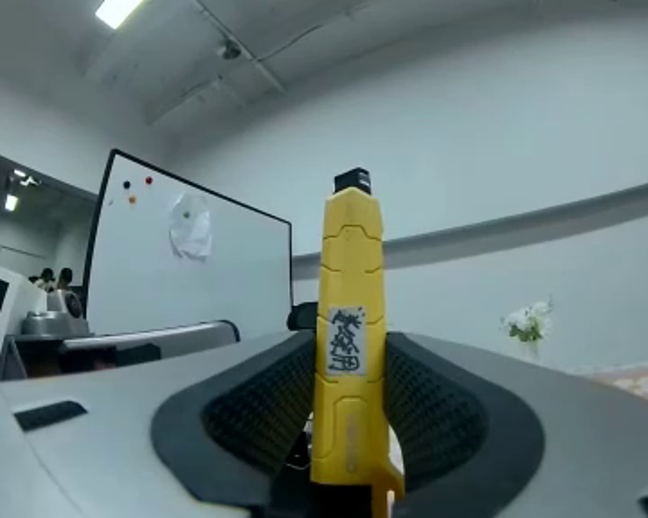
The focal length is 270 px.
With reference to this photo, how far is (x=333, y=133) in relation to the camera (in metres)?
1.83

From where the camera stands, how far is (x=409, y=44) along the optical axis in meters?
1.60

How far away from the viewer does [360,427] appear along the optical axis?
98mm

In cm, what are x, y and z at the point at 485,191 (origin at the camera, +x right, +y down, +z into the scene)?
(87.1, -34.1, 127.6)

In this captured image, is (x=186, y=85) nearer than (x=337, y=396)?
No

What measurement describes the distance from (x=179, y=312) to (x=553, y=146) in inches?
79.74

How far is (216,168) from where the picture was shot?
248.8 cm

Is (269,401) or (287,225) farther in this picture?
(287,225)

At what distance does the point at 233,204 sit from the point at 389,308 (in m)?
1.09

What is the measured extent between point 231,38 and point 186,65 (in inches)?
32.68

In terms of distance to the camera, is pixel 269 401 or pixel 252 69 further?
pixel 252 69

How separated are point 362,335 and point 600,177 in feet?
5.56

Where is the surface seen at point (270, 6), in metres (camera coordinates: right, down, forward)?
(-0.475, -1.893, 1.516)

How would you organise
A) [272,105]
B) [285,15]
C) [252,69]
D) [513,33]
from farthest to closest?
[272,105] → [252,69] → [285,15] → [513,33]

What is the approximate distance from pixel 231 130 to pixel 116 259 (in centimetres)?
205.1

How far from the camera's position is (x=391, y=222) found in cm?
153.9

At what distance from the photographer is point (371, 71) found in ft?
5.71

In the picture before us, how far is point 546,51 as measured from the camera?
1.07 metres

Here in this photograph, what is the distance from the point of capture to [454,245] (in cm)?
147.9

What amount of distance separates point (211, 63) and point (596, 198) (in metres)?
3.09

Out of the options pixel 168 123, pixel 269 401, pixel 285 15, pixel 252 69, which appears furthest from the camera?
pixel 168 123

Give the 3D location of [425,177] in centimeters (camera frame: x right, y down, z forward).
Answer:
(59.6, -47.0, 146.0)

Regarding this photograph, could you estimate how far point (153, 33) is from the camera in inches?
64.20
